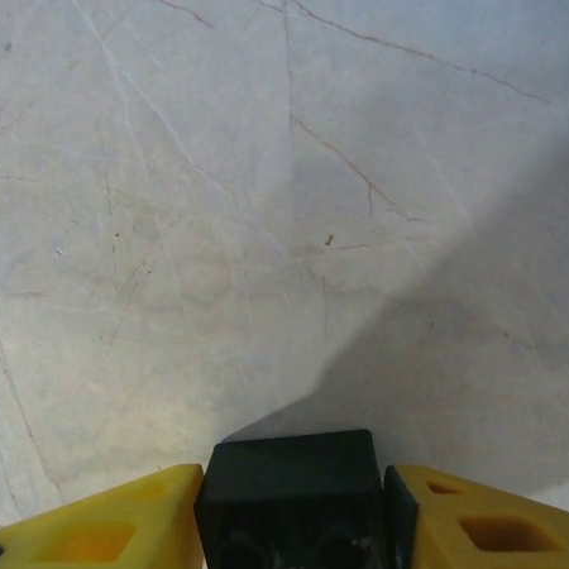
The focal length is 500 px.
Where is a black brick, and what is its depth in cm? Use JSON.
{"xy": [292, 507], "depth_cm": 8.0}
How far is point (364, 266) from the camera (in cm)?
8.9
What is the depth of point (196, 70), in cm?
8.2
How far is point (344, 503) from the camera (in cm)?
8.0
